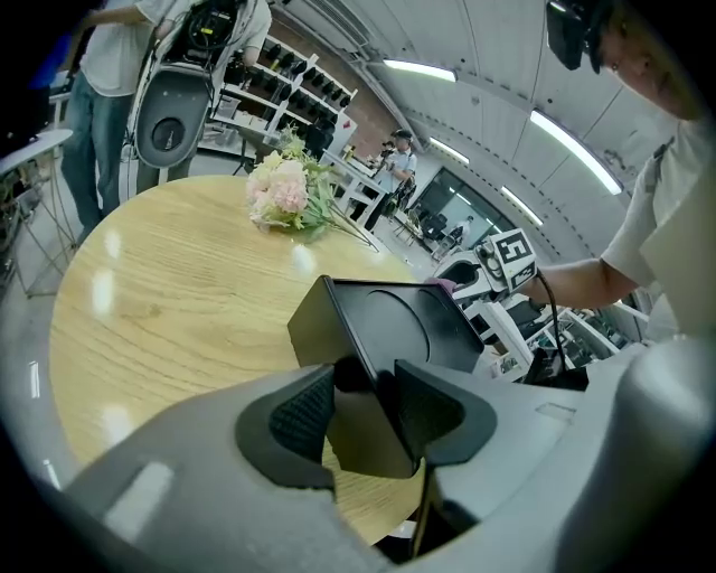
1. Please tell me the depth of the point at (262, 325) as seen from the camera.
14.8 centimeters or so.
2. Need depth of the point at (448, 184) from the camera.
Close to 467.4 centimeters.
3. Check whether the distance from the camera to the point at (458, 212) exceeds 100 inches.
Yep
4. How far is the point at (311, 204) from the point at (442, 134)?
That's roughly 513.6 centimeters.
